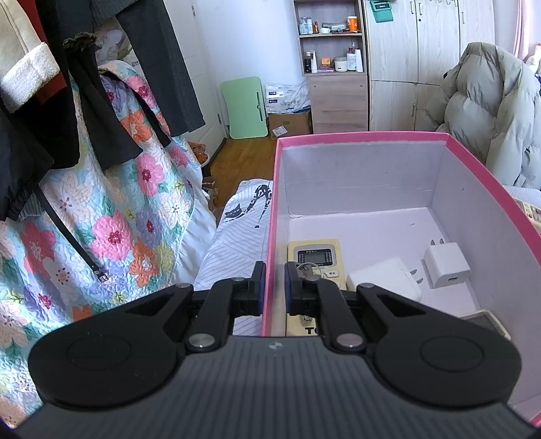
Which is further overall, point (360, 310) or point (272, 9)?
point (272, 9)

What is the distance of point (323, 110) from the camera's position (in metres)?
1.876

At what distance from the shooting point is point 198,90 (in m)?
1.885

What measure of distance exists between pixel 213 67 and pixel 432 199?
7.657ft

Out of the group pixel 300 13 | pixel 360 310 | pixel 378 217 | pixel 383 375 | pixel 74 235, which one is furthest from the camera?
pixel 300 13

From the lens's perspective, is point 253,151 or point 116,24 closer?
point 116,24

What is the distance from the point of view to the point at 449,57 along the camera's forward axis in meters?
1.314

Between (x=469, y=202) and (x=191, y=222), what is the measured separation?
3.395 feet

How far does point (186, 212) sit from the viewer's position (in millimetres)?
1052

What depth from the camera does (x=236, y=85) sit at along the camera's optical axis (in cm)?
214.0

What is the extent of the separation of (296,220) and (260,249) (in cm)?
6.2

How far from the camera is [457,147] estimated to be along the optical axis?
0.715 feet

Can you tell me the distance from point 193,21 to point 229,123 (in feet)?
3.595

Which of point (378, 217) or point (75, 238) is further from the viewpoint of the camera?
point (75, 238)

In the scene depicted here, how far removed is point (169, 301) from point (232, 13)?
237.7 centimetres

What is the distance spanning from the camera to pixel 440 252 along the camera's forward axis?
22.0 cm

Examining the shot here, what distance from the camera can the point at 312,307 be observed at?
93 mm

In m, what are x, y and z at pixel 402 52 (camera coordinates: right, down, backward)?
(0.941, -1.155, -1.416)

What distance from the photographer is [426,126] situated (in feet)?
3.840

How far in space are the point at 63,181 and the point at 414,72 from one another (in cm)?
212.9

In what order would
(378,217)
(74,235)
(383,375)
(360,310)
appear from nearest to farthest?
(383,375), (360,310), (378,217), (74,235)

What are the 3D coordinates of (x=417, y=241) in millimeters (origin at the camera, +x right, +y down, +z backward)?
(170, 38, -264)

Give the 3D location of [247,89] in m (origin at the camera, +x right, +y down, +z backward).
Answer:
(-0.241, -1.112, -2.149)
